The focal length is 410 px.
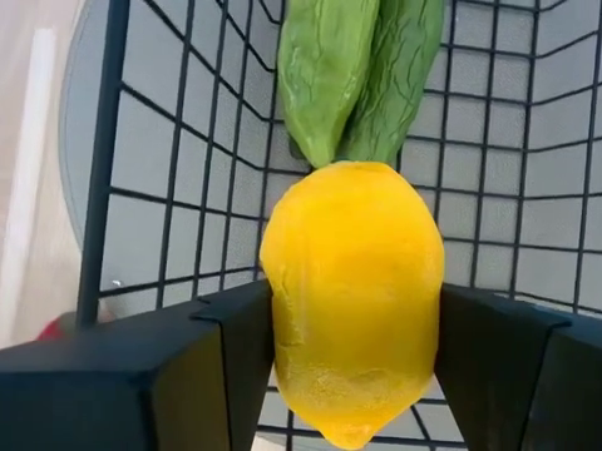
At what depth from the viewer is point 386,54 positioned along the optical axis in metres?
0.195

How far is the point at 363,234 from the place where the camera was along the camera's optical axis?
9.3 cm

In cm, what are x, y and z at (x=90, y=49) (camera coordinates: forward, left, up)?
(23.7, 12.0, 10.1)

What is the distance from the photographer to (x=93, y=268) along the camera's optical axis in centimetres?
10.9

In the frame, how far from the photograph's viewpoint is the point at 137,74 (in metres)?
0.236

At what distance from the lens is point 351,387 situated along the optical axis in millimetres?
95

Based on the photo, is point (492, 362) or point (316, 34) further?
point (316, 34)

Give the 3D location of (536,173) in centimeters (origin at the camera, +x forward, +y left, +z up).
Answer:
(23.9, -14.2, 3.2)

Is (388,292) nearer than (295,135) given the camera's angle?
Yes

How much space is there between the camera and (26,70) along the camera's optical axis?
0.237 meters

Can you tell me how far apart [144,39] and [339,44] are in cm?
12.7

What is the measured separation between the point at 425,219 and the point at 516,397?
44 mm

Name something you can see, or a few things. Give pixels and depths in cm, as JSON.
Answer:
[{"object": "basket", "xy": [565, 164], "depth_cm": 23.9}, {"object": "yellow lemon", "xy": [351, 301], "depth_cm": 9.2}]

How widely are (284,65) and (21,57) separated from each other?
0.167 m

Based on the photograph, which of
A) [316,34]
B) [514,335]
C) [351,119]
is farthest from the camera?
[351,119]

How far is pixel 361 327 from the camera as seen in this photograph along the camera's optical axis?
0.305 feet

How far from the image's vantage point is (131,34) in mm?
237

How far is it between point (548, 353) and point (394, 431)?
199 mm
